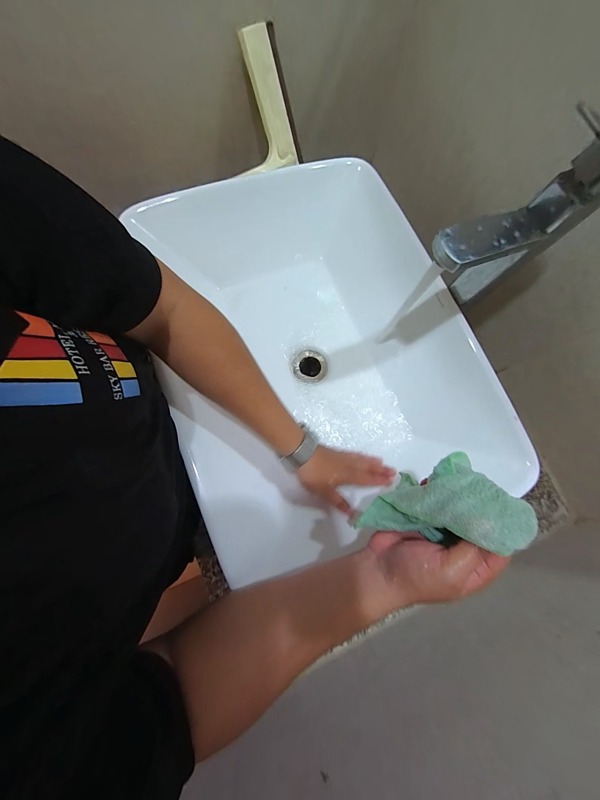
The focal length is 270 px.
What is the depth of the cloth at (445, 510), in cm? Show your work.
Edges: (371, 501), (538, 533)
Real size: about 15.0 cm
Size in pixels = sqrt((538 - 371)^2 + (533 - 501)^2) = 170 px
Depth = focal length * real size / size in pixels = 270 * 15.0 / 170 = 23.8 cm
